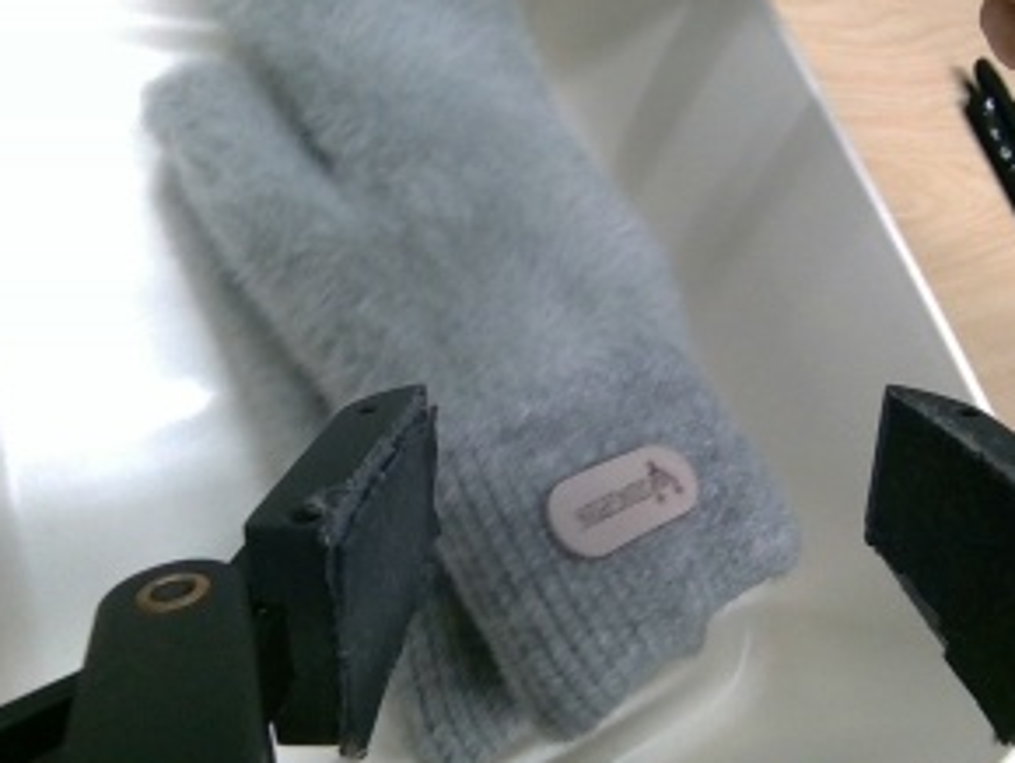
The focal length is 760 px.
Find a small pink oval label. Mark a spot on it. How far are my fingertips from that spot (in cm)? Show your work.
Where the fingertips would meet: at (653, 442), depth ~ 11.4 cm
Small pink oval label: at (617, 502), depth ~ 15.2 cm
Forward = object depth - fingertip depth = 15.2 - 11.4 = 3.8 cm
Right of the fingertips ~ -0.4 cm
Down from the fingertips ~ 1.5 cm
Straight-line distance = sqrt(forward**2 + right**2 + down**2) = sqrt(3.8**2 + (-0.4)**2 + 1.5**2) = 4.1 cm
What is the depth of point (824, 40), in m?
0.419
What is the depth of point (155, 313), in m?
0.191
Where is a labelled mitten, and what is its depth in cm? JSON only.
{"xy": [442, 253], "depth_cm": 15.8}
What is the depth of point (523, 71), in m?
0.197
